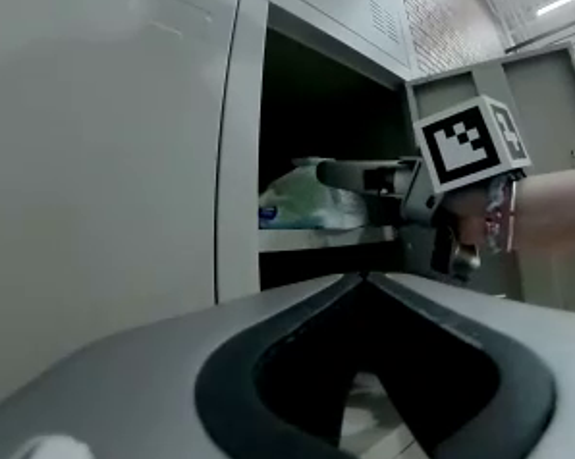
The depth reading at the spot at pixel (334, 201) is 13.1 in.
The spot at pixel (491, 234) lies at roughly 8.5 in from the camera.
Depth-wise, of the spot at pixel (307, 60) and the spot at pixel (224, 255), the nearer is the spot at pixel (224, 255).
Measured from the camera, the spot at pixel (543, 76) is 10.0 in away.
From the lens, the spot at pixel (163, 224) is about 7.0 in away.
